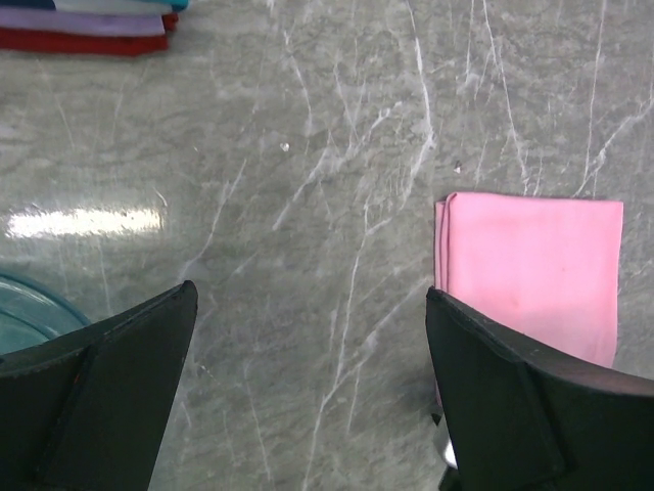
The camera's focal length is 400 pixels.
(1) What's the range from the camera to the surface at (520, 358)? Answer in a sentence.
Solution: The camera is 84 millimetres from the surface at (520, 358).
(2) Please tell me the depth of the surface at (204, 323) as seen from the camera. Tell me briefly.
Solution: About 293 millimetres.
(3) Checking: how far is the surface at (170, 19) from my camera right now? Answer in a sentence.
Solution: It's roughly 271 millimetres from the lens.
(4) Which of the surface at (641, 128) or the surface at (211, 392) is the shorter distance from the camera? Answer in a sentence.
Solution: The nearer one is the surface at (211, 392).
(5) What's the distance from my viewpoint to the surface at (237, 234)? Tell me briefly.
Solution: 302 millimetres, roughly.
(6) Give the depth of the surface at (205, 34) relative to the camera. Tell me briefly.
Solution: Depth: 293 millimetres.
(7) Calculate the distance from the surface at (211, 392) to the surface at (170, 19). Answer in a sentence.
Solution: They're about 264 millimetres apart.
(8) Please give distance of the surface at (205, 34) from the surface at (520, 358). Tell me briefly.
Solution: approx 306 millimetres
